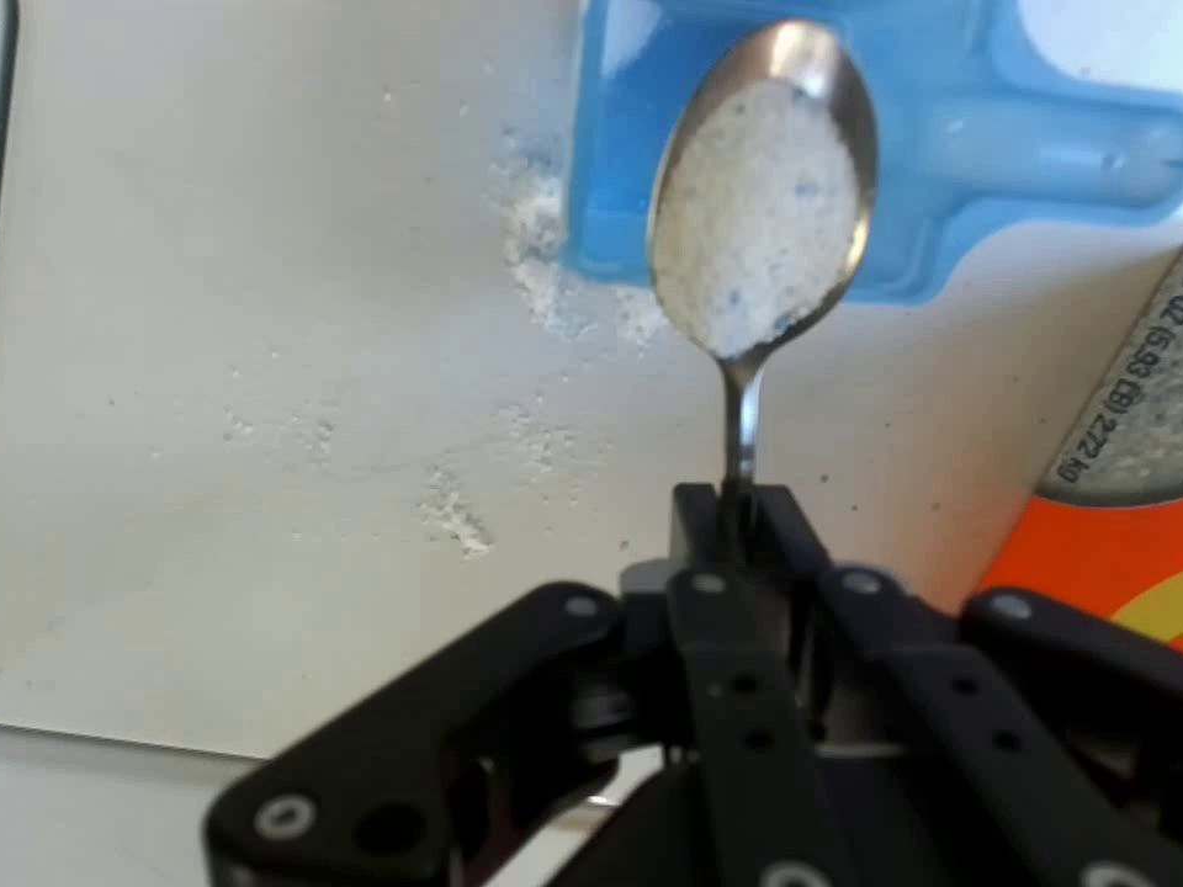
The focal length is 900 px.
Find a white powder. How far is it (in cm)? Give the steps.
Position in the image: (760, 217)
Endpoints: (688, 335), (825, 106)
Apparent span = sqrt((825 - 688)^2 + (335 - 106)^2) = 267 px
Real span ≈ 4.3 cm
Distance = focal length * real span / apparent span = 900 * 4.3 / 267 = 14.5 cm
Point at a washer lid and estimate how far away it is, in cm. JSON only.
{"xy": [139, 593], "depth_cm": 22.5}
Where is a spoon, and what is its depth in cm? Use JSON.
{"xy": [742, 414], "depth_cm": 16.6}
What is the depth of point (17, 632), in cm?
22.5
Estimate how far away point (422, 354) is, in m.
0.21
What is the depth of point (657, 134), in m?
0.20
